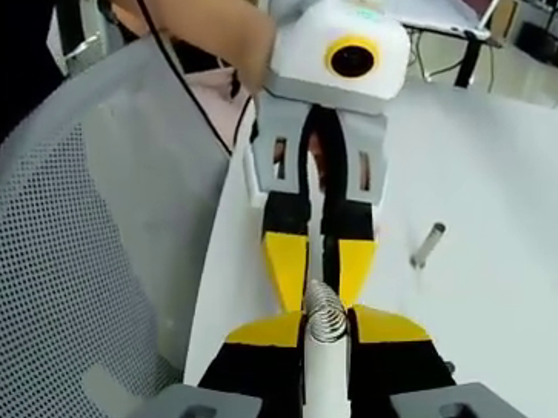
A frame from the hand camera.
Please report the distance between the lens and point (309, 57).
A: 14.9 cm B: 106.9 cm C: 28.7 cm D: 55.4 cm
A
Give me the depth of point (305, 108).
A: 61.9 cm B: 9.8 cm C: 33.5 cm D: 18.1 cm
D
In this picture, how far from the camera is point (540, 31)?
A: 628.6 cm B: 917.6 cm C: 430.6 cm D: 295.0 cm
D
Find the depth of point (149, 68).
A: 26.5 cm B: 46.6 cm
A
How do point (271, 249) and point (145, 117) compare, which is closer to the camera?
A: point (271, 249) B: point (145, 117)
A
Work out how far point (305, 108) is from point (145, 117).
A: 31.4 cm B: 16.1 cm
B
